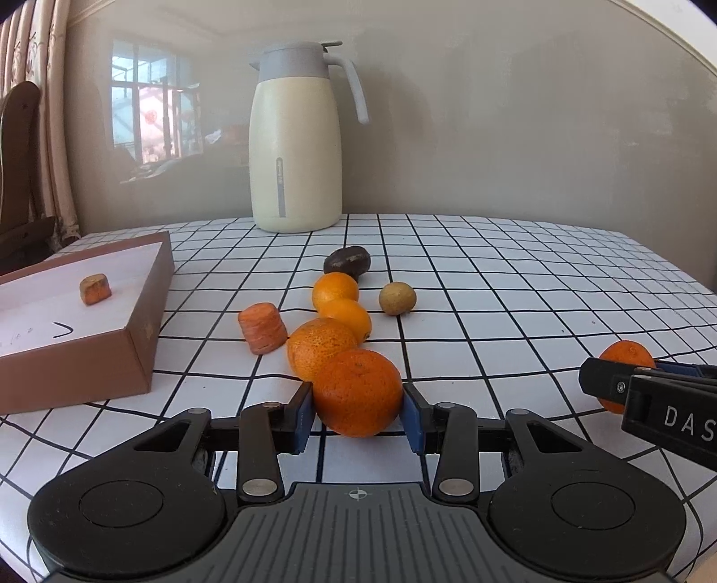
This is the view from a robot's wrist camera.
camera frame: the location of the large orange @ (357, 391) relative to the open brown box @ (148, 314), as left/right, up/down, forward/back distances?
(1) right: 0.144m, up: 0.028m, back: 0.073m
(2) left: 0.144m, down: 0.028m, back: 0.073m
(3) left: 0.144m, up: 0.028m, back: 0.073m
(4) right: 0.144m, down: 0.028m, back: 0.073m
(4) right: 0.144m, down: 0.028m, back: 0.073m

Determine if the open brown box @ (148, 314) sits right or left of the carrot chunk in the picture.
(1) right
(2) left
(2) left

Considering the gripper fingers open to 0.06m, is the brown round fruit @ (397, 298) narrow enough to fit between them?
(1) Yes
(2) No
(1) Yes

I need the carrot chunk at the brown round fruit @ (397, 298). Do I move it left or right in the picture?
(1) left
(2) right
(2) right

